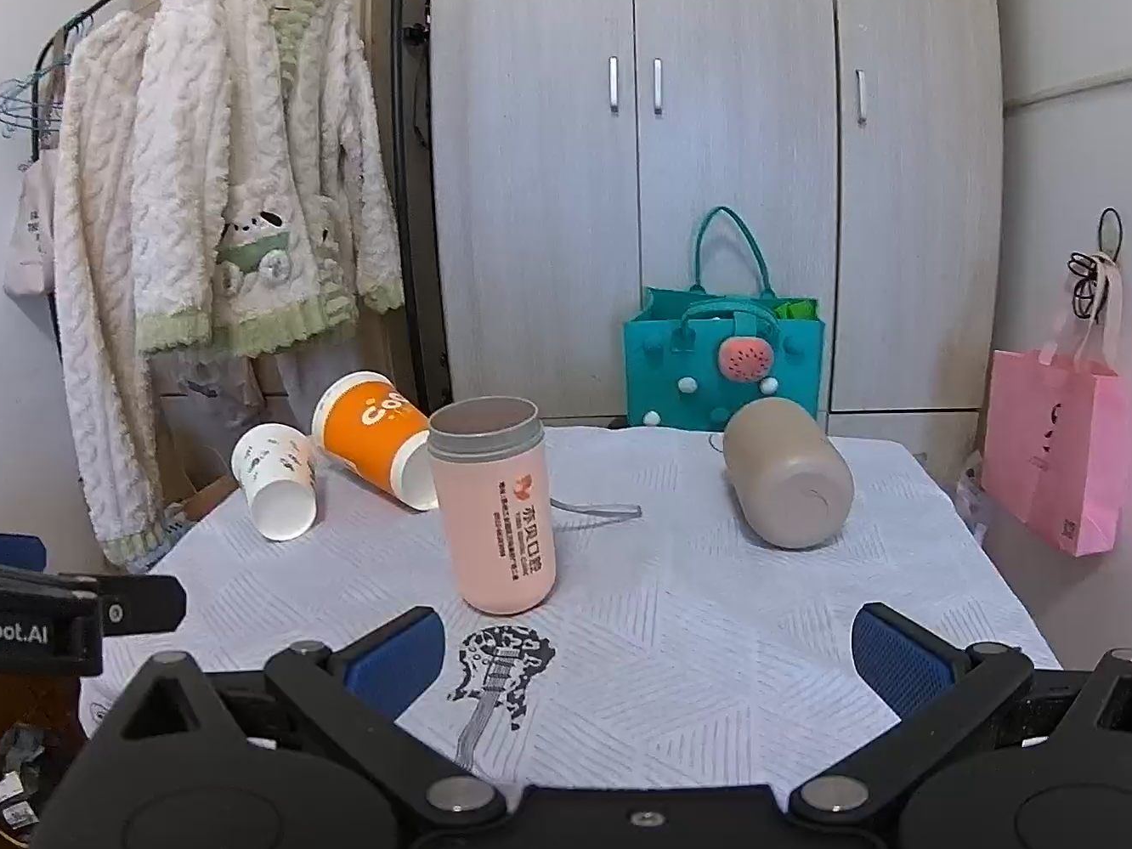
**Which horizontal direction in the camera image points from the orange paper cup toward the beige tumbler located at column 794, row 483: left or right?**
right

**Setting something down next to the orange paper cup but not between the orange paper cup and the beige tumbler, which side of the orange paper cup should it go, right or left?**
left

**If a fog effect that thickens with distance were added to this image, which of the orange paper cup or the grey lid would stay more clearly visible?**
the grey lid

